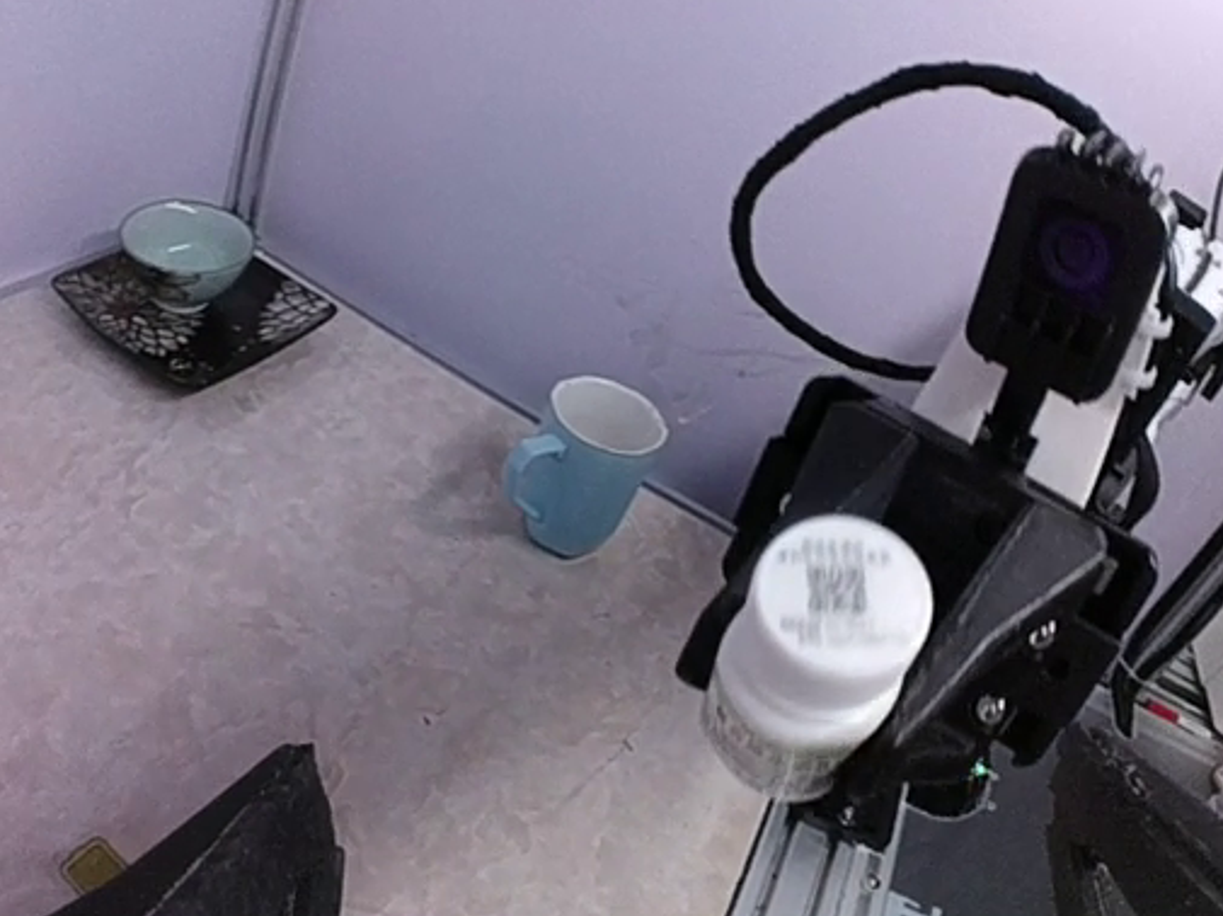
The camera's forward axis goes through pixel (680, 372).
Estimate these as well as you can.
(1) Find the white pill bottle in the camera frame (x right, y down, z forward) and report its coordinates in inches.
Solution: (0.7, 1.4, 4.2)
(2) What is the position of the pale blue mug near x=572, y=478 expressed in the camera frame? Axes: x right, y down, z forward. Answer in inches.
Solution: (-2.8, 2.7, 21.7)
